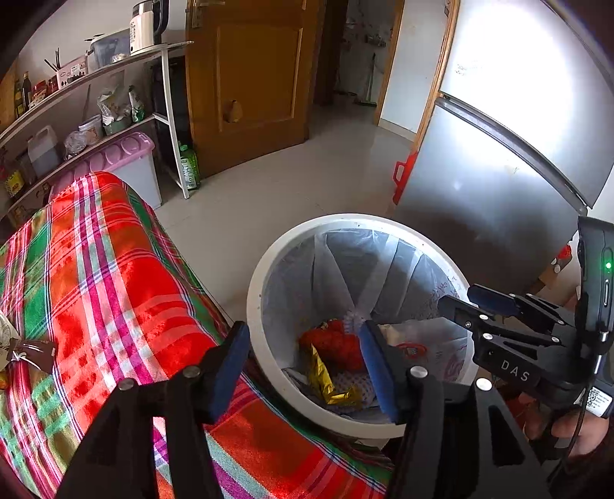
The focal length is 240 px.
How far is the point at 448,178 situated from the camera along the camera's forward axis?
49.1cm

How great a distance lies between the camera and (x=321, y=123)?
1.844 meters

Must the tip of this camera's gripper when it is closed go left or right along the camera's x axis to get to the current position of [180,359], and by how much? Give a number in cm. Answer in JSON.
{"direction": "left", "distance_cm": 7.1}

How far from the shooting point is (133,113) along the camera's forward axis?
0.705 meters

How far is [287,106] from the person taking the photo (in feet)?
3.818

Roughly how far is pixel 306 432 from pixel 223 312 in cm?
62.5

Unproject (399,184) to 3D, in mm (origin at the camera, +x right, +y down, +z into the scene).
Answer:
(459, -380, 1022)

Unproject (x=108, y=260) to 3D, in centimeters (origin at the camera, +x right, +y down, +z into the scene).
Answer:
(-16.3, -0.3, 14.8)

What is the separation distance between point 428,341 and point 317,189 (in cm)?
99.9

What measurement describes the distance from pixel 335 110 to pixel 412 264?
2.623 metres

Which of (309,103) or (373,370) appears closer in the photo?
(373,370)

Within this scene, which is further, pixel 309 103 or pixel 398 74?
pixel 398 74

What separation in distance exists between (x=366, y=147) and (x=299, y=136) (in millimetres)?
549

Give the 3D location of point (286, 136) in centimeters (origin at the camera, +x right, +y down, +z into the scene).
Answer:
(-10.8, -79.7, 131.6)

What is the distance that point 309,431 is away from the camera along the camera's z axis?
12.8cm

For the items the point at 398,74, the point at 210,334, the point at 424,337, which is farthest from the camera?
the point at 398,74

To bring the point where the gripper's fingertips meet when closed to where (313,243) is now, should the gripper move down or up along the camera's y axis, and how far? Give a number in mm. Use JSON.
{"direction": "up", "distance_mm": 58}

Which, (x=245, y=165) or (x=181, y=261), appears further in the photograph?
(x=245, y=165)

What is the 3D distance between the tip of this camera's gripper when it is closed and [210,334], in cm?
6.9

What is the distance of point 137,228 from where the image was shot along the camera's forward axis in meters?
0.190

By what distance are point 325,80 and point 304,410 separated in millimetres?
2894

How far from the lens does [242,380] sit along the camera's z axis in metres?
0.128

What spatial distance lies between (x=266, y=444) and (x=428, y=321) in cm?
25.2

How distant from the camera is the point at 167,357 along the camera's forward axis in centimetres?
11.4

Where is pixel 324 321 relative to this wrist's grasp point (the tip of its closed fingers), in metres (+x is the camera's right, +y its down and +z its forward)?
(0.034, 0.057, 0.243)

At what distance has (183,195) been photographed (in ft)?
3.312

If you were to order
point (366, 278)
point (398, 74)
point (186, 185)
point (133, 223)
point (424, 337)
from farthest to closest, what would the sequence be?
1. point (398, 74)
2. point (186, 185)
3. point (366, 278)
4. point (424, 337)
5. point (133, 223)
